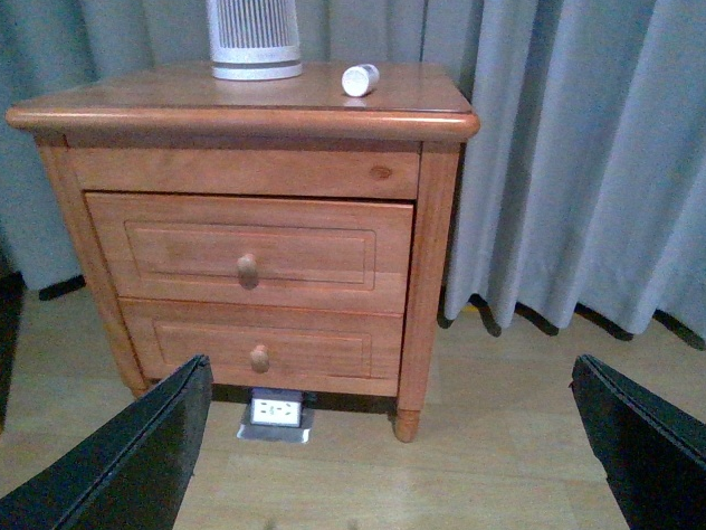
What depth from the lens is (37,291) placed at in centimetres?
103.7

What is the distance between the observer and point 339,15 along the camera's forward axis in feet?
2.322

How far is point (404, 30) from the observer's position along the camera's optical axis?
2.400ft

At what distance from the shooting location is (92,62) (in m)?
0.813

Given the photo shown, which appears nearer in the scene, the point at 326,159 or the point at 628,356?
the point at 326,159

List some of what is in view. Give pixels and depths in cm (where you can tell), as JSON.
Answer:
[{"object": "white ribbed cylinder", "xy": [255, 38], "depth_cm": 57.0}, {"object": "tiny white plastic medicine bottle", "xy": [359, 79], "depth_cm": 46.4}, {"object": "orange-brown wooden nightstand", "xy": [438, 103]}]

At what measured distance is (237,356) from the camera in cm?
61.8

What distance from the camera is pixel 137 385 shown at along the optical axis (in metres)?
0.669

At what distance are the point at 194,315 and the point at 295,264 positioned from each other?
0.549ft

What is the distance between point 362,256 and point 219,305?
20.2 centimetres

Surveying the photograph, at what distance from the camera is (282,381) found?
63.8 centimetres

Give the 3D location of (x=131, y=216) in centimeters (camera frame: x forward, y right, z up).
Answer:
(51.5, -25.8, 5.6)

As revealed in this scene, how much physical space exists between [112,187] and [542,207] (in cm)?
67.4

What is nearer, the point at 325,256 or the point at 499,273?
the point at 325,256

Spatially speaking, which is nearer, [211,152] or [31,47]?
[211,152]

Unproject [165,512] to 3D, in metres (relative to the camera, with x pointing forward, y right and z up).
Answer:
(0.080, -0.034, -0.046)

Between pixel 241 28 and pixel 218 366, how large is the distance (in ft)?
1.485

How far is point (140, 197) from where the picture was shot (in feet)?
1.643
